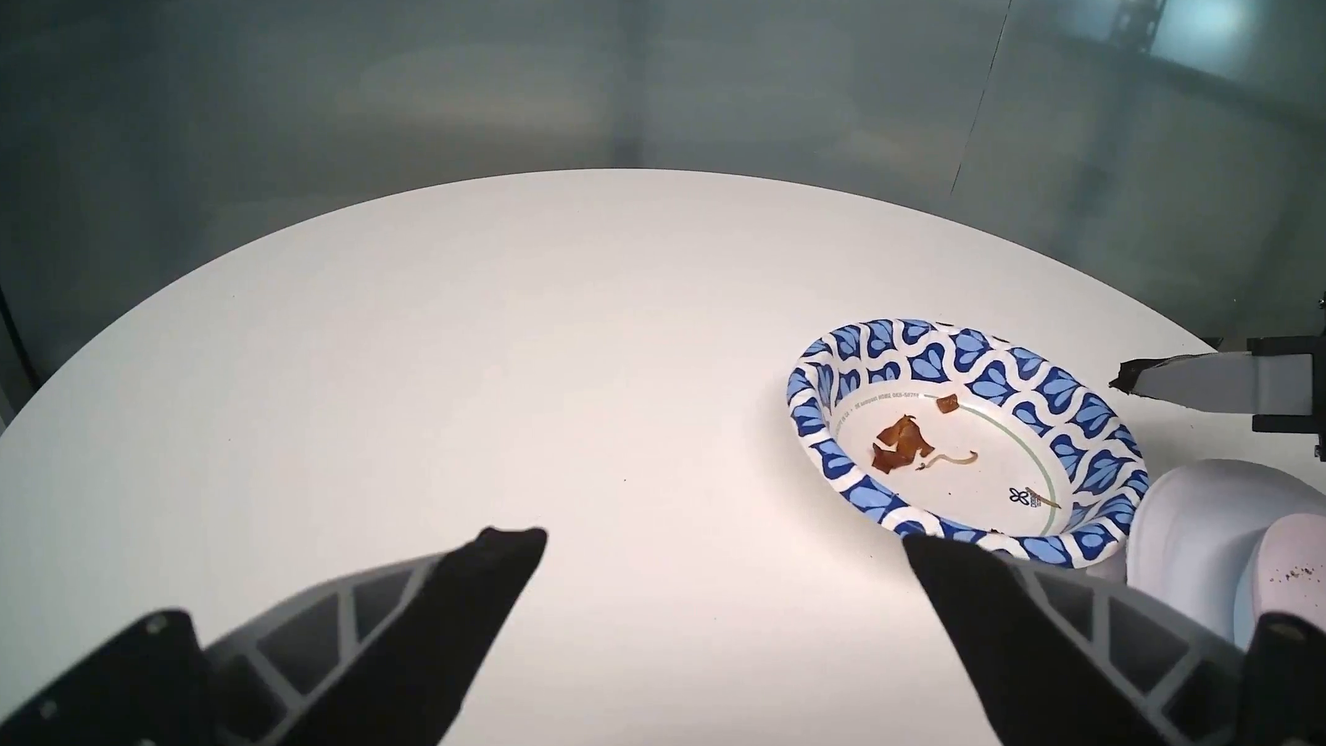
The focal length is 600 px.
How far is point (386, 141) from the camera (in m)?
0.649
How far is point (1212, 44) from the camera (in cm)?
76.4
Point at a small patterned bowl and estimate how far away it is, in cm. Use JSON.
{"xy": [948, 433], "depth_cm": 34.5}
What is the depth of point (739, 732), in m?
0.200
